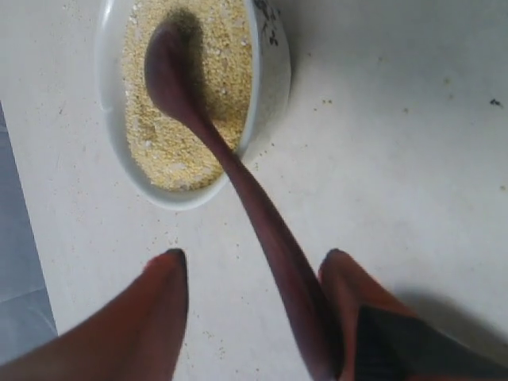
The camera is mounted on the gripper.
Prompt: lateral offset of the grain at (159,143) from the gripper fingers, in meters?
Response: left: 0.048

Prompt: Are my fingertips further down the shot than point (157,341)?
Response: no

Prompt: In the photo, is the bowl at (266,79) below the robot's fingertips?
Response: no

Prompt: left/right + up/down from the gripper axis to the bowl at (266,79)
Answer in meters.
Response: right: 0.003, up: 0.054

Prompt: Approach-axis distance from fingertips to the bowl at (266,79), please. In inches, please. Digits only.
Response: 1.8

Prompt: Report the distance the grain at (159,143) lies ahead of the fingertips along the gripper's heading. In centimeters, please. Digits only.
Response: 8.8

